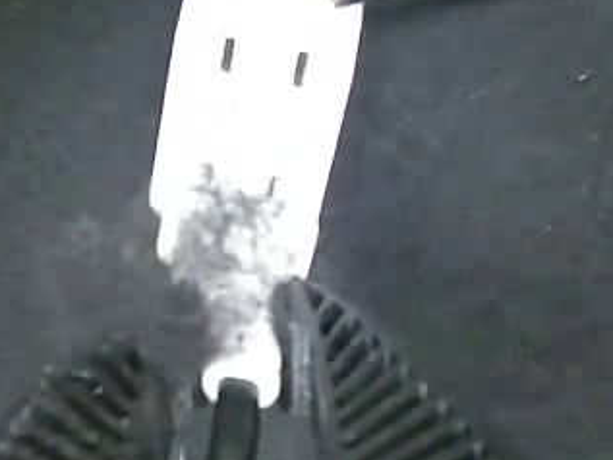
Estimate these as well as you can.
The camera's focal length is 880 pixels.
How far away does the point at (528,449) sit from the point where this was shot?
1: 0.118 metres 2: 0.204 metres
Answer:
2
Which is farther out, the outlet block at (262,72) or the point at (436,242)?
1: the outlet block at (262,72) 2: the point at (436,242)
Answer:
2
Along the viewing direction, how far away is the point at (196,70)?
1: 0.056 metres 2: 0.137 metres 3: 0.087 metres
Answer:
2
